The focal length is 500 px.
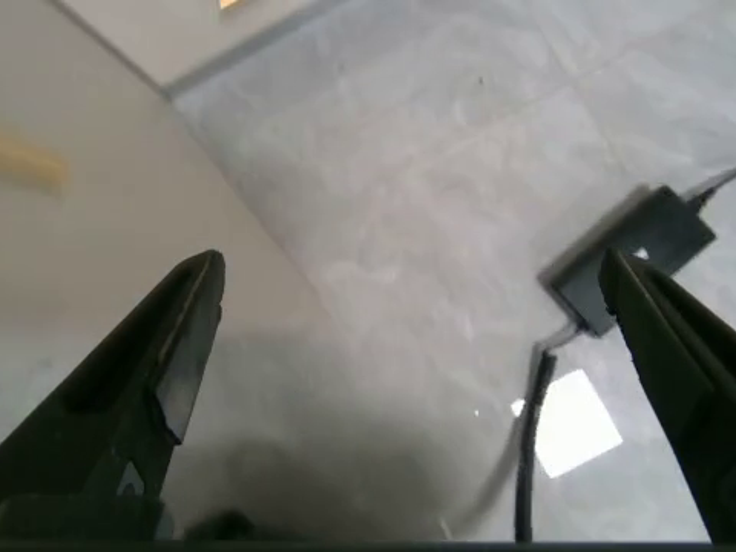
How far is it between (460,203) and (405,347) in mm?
229

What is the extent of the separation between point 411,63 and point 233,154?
1.002 feet

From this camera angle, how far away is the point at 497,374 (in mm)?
697

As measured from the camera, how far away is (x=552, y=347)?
26.68 inches

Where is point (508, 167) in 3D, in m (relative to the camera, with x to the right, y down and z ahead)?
(0.210, -0.161, 0.741)

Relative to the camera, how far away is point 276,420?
28.37 inches

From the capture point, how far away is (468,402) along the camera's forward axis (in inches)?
27.52

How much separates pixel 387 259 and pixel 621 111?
0.412 metres

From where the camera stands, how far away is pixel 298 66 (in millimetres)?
765

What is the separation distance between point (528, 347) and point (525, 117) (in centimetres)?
34.1

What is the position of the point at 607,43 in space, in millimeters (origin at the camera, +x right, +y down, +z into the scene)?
(358, -346, 730)

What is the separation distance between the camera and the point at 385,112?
2.480 ft

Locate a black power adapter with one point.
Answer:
(638, 252)

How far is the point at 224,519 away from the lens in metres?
0.715

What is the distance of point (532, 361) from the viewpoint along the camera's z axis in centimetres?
68.7
